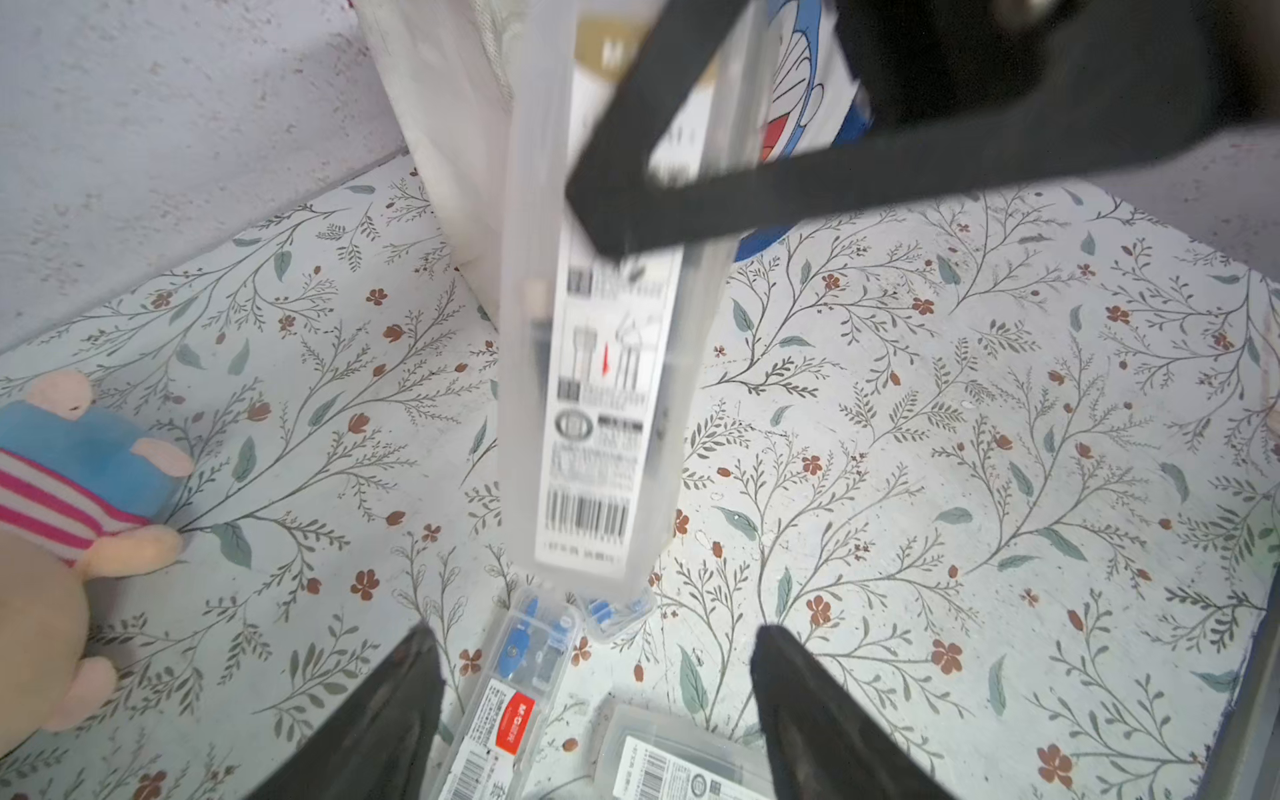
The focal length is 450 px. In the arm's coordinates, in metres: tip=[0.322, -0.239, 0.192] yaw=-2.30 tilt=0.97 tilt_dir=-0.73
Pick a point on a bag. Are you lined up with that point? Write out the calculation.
Bag: pixel (444, 139)
Going straight down, the gripper lands at: (608, 653)
Gap right in the picture ≈ -0.098 m
Gap up in the picture ≈ 0.253 m
Picture right, in the arm's axes = (cos(yaw), sin(yaw)) = (cos(-2.30), sin(-2.30)) = (-0.666, -0.746)
Picture up, in the arm's axes = (-sin(yaw), cos(yaw)) = (0.746, -0.666)
Move = gap right × picture right + gap up × picture up = -0.098 × (-0.666, -0.746) + 0.253 × (0.746, -0.666) = (0.254, -0.095) m
Target = tip + move = (0.322, -0.239) + (0.254, -0.095) = (0.576, -0.334) m
Length of the move = √(0.254² + (-0.095)²) = 0.271 m
Lined up (within 0.02 m)? 0.271 ≥ 0.02, so no
